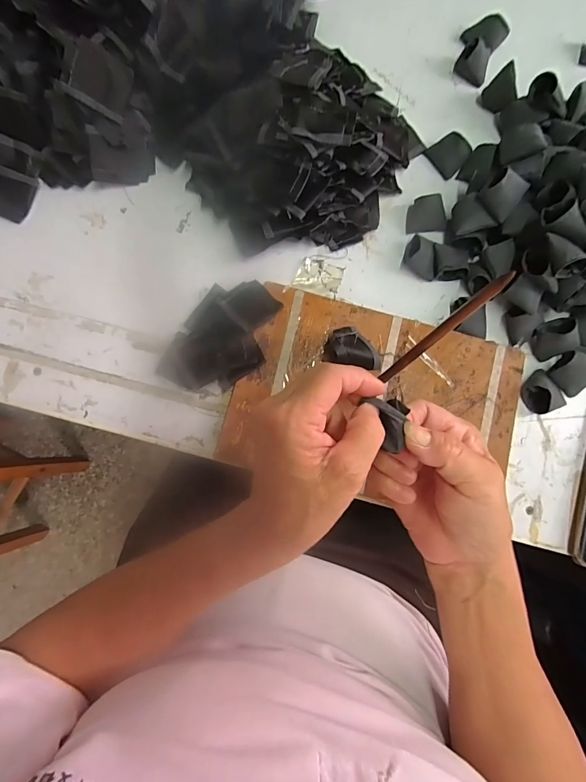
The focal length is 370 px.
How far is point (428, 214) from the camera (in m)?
0.386
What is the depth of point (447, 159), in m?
0.395
